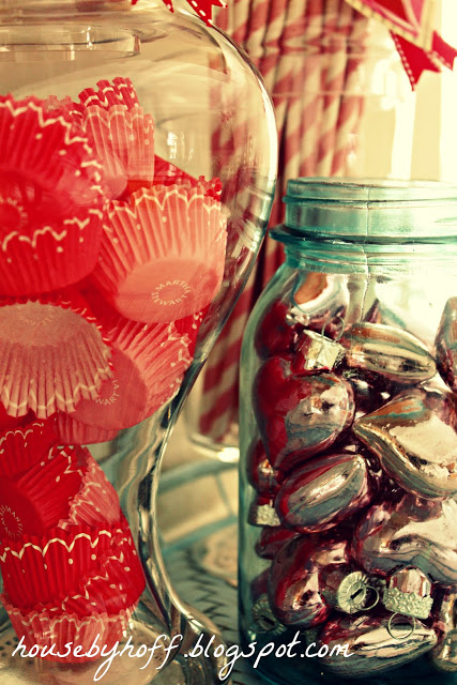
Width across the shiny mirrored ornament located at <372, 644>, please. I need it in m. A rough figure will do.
Maybe 0.02 m.

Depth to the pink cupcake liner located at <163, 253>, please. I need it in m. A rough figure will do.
It's about 0.43 m away.

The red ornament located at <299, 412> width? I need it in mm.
Somewhere near 38 mm.

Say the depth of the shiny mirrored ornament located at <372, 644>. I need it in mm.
Estimated at 493 mm.

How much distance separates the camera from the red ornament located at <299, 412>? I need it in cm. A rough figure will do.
That's 49 cm.

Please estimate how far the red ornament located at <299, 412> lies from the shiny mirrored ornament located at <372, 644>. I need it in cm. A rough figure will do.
About 9 cm apart.

